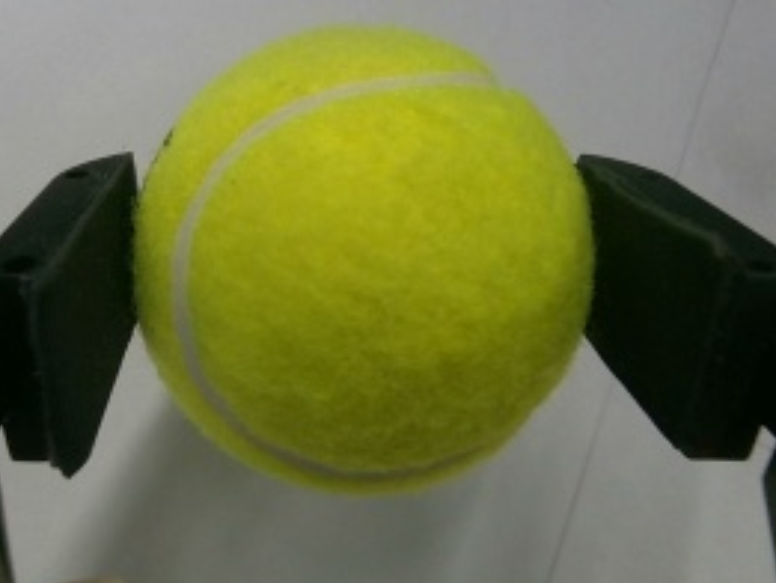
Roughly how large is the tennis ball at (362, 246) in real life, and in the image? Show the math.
True size ≈ 6.6 cm
Endpoints: (362, 28), (362, 492)
Size in pixels = 492 - 28 = 464 px
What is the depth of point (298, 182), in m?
0.078
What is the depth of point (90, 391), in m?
0.087
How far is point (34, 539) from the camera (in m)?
0.124
